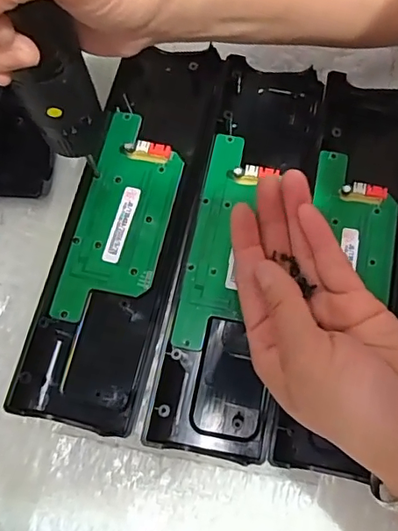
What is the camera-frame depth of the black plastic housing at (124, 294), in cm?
31.3
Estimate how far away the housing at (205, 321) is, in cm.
31.1
